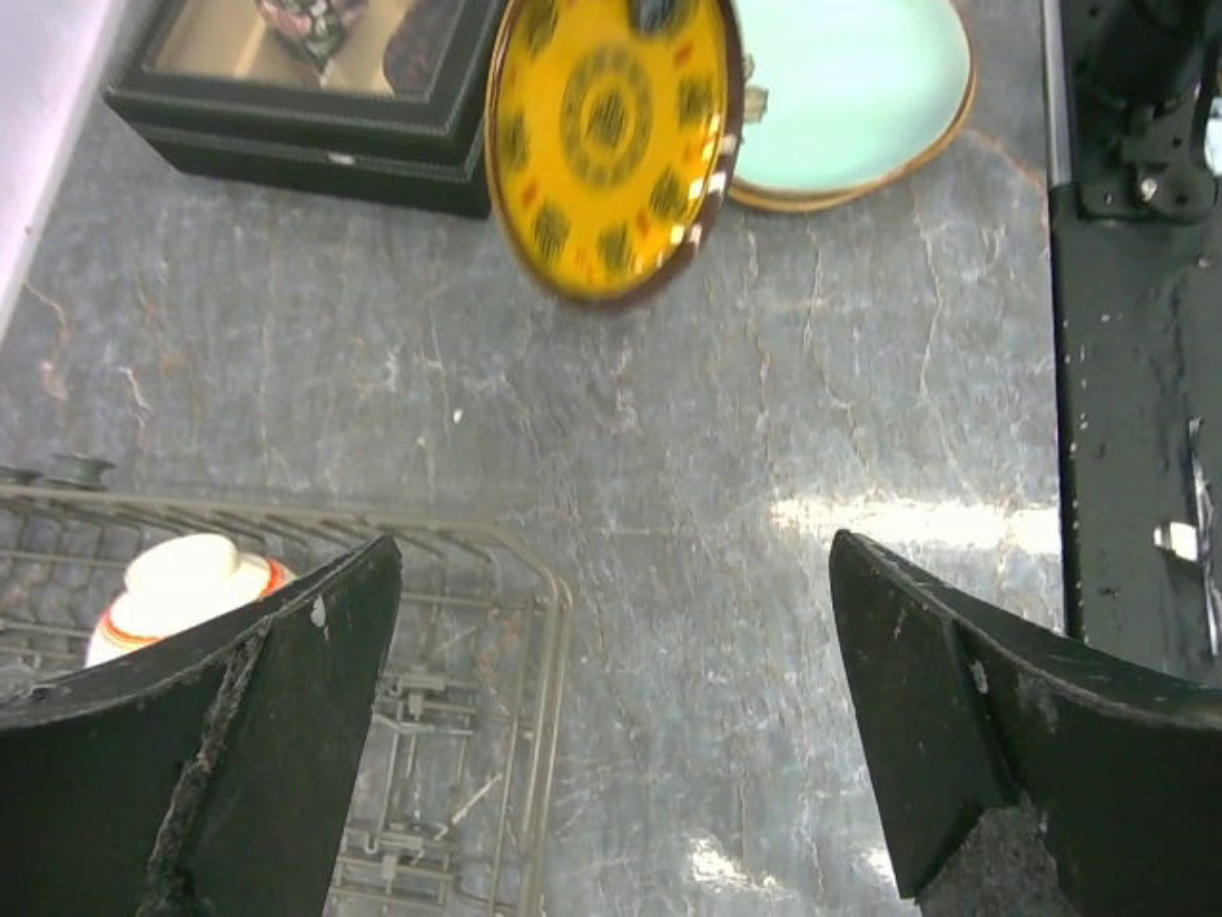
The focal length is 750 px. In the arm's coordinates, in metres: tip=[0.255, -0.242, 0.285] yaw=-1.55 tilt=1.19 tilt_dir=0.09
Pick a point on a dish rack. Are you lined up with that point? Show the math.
Dish rack: at (447, 816)
Where the gripper would land if it went straight down: (708, 642)
Gap right in the image ≈ -0.142 m
Gap up in the image ≈ -0.090 m
Image right, in the arm's axes = (cos(yaw), sin(yaw)) = (cos(-1.55), sin(-1.55)) = (0.021, -1.000)
Image up, in the arm's axes = (-sin(yaw), cos(yaw)) = (1.000, 0.021)
Move = gap right × image right + gap up × image up = -0.142 × (0.021, -1.000) + (-0.090) × (1.000, 0.021) = (-0.093, 0.140) m
Target = tip + move = (0.255, -0.242) + (-0.093, 0.140) = (0.162, -0.102) m
Length of the move = √((-0.093)² + 0.140²) = 0.168 m
Lined up (within 0.02 m)? 0.168 ≥ 0.02, so no
